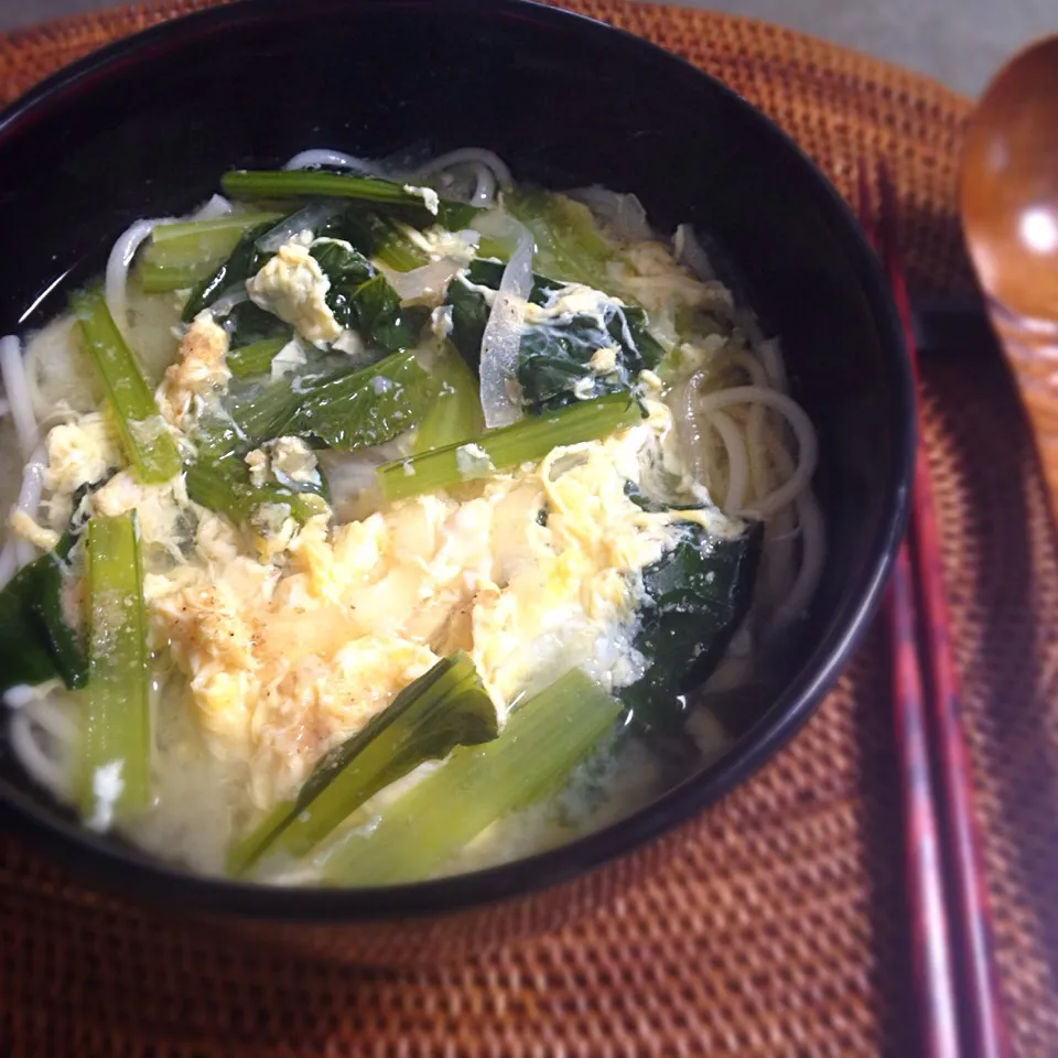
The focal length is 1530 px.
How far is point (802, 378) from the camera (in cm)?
24.1
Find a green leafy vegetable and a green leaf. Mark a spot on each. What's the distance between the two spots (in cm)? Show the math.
Green leafy vegetable: at (475, 788), depth ≈ 20.7 cm
Green leaf: at (115, 675), depth ≈ 21.4 cm
Gap in the image plane ≈ 5.3 cm
Depth gap = 21.4 - 20.7 = 0.7 cm
Distance = √(gap in the image plane² + depth gap²) = √(5.3² + 0.7²) = 5.3 cm
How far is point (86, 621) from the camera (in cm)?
21.8
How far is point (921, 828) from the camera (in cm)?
21.5
